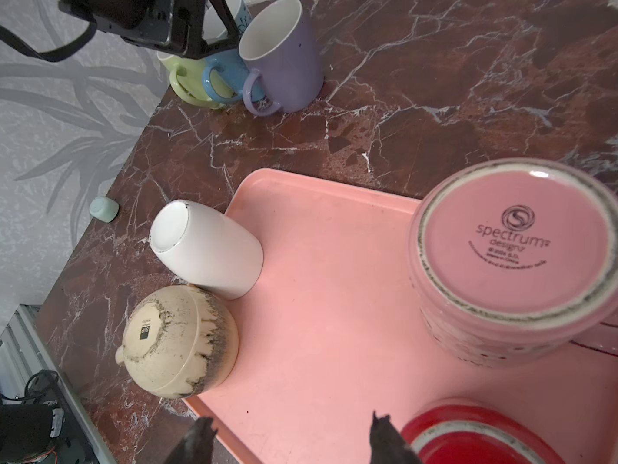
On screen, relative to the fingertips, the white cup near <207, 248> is higher.
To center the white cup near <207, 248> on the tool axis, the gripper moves 79 millimeters to the left and 25 millimeters down.
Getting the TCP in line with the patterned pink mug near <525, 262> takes 102 millimeters to the right and 31 millimeters up.
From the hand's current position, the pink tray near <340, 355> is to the right.
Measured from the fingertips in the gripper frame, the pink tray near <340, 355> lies 44 millimeters to the right, 100 millimeters down and 139 millimeters forward.
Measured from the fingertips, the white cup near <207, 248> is 207 millimeters away.
